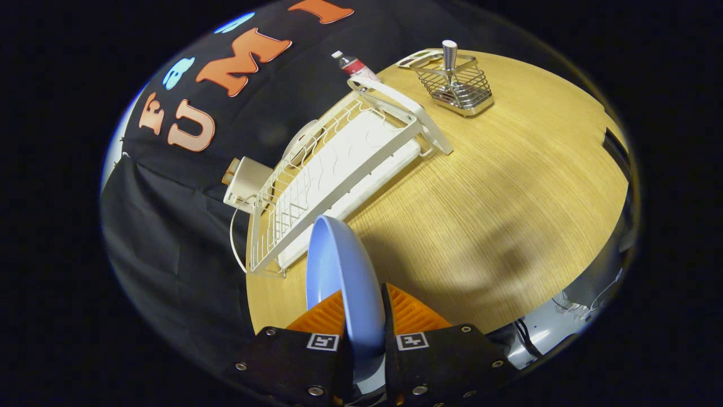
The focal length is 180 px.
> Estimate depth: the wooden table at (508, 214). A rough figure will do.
130 millimetres
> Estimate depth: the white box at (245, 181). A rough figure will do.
478 millimetres
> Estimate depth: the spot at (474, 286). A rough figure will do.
126 millimetres
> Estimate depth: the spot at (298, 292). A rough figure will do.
289 millimetres
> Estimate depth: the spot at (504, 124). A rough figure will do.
155 millimetres
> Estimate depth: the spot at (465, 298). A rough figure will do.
126 millimetres
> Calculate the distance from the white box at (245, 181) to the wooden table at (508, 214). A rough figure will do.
620 millimetres
